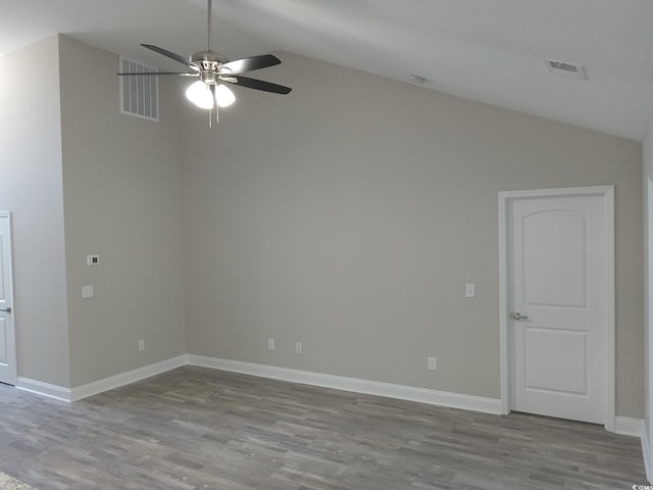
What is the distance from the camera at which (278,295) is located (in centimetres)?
537

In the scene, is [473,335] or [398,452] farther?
[473,335]

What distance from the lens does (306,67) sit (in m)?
5.05

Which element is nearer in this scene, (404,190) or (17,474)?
(17,474)

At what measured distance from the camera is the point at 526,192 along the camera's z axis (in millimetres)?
4109

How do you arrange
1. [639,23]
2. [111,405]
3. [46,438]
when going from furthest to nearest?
[111,405], [46,438], [639,23]

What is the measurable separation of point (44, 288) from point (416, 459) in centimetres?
400

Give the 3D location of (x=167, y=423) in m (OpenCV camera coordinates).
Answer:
(-1.42, 1.59, 4.19)

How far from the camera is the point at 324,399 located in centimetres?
472

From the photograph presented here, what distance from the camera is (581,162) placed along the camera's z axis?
3910 mm

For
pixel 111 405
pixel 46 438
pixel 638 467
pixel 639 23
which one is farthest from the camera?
pixel 111 405

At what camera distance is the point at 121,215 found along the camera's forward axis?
5.29 meters

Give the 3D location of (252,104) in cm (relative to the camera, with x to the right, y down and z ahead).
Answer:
(-86, -162, 541)

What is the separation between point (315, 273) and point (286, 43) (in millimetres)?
2378

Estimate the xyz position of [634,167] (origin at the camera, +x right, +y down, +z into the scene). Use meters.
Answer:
(2.46, -0.62, 3.73)

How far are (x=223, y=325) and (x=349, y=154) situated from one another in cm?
261

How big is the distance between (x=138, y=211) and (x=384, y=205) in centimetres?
290

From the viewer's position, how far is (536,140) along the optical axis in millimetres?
4062

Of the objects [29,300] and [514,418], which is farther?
[29,300]

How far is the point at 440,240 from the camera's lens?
448 cm

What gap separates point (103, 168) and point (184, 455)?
125 inches

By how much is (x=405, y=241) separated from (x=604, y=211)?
172 centimetres

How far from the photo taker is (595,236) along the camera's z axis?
395 cm
